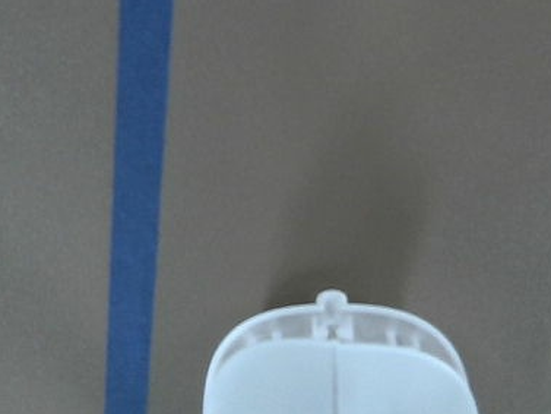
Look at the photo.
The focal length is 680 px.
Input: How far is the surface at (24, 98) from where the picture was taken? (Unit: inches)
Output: Depth: 5.6 inches.
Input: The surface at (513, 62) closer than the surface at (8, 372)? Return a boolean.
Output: true
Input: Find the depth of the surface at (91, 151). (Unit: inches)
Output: The surface at (91, 151) sits about 5.7 inches away.
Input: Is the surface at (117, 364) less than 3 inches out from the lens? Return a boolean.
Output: false
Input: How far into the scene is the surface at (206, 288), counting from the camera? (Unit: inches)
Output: Somewhere near 6.3 inches.
